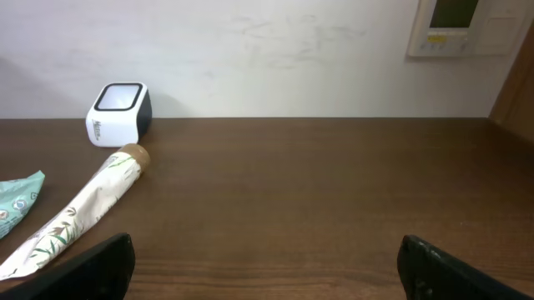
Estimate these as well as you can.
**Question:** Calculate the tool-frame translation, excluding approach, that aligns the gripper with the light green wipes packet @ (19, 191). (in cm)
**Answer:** left by 30.6 and down by 11.5

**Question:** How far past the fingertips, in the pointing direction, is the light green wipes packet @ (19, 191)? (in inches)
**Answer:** 8.2

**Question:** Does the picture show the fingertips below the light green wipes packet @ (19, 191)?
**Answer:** yes

